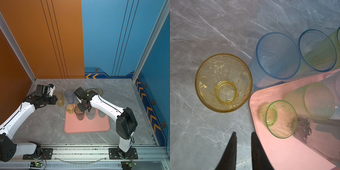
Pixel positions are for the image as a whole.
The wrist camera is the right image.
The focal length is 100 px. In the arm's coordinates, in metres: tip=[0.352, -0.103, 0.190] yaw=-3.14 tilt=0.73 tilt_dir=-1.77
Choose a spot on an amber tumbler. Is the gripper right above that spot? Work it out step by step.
Amber tumbler: pixel (224, 83)
Where the gripper would land: (233, 119)
Gap right in the picture ~ -0.031 m
Gap up in the picture ~ 0.093 m
Picture right, in the arm's axes = (cos(yaw), sin(yaw)) = (cos(-3.14), sin(-3.14)) = (-1.000, -0.002)
Picture up, in the arm's axes = (-sin(yaw), cos(yaw)) = (0.002, -1.000)
Move = gap right * picture right + gap up * picture up = -0.031 * (-1.000, -0.002) + 0.093 * (0.002, -1.000) = (0.031, -0.093) m
New position = tip + move = (0.352, -0.103) + (0.031, -0.093) = (0.383, -0.196) m
Length of the move = sqrt(0.031**2 + (-0.093)**2) = 0.098 m
Lined up (within 0.02 m)? 0.098 >= 0.02, so no
